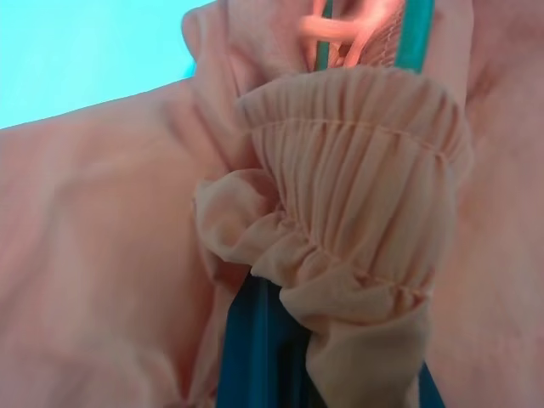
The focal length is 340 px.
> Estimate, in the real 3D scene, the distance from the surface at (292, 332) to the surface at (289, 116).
4.2 centimetres
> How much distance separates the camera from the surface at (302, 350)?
6.4 centimetres
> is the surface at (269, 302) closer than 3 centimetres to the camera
no
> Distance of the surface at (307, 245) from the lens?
6.4 centimetres
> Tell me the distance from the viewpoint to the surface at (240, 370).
5.9 centimetres
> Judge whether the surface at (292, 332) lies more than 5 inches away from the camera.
no
